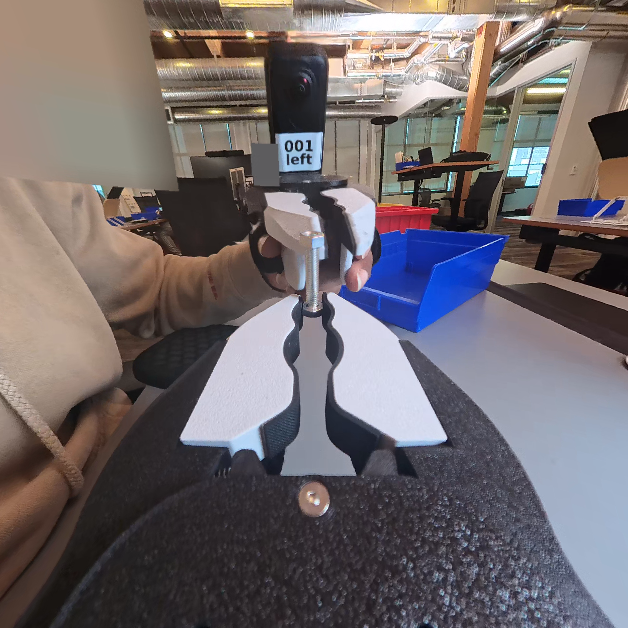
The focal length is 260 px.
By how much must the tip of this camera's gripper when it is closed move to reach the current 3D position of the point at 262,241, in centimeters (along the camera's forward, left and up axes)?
(4.6, 3.7, 4.4)

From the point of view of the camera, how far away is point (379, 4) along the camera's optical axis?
2.72 m

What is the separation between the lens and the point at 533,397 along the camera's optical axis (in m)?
0.26

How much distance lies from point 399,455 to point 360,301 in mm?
367

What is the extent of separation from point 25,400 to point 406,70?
636.1cm

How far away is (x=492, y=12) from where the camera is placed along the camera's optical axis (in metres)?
2.85

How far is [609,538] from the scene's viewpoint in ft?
0.50

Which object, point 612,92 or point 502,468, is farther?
point 612,92

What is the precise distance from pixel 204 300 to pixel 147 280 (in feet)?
0.26

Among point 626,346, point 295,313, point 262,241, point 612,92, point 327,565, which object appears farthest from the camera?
point 612,92

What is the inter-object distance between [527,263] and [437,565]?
4367 millimetres

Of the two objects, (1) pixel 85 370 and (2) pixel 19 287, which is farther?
(1) pixel 85 370

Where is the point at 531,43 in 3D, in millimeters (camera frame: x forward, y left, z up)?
(3154, -2601, 3244)

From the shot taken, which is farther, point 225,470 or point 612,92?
point 612,92

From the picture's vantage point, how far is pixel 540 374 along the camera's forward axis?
0.942ft

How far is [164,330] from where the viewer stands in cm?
38.1

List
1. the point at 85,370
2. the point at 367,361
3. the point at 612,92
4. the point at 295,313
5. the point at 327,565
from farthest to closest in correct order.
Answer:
the point at 612,92, the point at 85,370, the point at 295,313, the point at 367,361, the point at 327,565

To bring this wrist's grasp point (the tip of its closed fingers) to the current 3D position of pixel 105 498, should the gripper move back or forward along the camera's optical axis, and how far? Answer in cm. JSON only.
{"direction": "back", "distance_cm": 9.1}

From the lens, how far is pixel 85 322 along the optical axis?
0.763 feet

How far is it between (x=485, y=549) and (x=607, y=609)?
176 mm

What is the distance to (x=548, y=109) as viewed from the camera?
4.41 metres

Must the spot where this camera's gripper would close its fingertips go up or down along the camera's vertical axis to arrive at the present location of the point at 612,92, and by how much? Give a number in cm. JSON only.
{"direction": "up", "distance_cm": 298.6}

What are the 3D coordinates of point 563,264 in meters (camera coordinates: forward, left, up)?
(3.238, -3.061, 0.613)

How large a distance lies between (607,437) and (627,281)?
2.15 m

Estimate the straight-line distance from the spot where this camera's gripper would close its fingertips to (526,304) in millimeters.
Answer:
478

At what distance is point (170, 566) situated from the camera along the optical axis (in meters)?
0.04

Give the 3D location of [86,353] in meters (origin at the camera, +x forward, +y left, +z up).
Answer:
(0.224, 0.193, -0.033)
